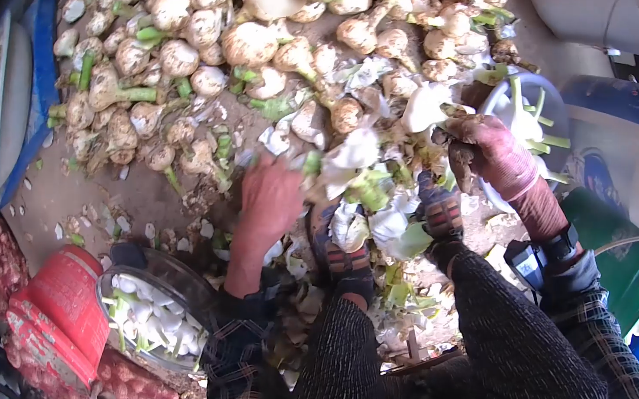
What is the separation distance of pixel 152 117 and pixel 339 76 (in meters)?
0.264

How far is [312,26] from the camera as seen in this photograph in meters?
0.314

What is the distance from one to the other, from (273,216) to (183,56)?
22.6 cm

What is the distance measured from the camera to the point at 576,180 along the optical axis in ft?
1.172

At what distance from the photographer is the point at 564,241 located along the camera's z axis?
0.191 m

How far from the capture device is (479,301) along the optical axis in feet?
0.704

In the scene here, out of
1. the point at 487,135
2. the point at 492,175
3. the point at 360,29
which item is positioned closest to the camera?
the point at 487,135

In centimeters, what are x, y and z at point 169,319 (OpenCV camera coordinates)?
(-28.5, 21.0, 39.6)

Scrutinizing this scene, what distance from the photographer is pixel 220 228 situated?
16.64 inches

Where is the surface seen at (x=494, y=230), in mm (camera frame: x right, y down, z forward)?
(372, 61, 475)

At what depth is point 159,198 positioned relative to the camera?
1.309 feet

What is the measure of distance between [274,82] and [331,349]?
0.314m

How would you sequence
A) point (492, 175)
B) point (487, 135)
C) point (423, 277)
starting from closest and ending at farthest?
point (487, 135) < point (492, 175) < point (423, 277)

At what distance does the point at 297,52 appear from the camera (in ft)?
0.890

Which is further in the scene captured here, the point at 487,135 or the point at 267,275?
the point at 267,275

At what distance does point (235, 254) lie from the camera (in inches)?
11.07

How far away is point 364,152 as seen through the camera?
1.072 feet

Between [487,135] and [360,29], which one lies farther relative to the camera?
[360,29]

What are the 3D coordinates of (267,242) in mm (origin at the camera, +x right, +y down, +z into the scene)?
(-57, 46, 283)

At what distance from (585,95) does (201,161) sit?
650mm

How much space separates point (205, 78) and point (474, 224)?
1.742 feet

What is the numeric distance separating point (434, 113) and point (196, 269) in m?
0.457

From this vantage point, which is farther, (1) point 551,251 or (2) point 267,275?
(2) point 267,275
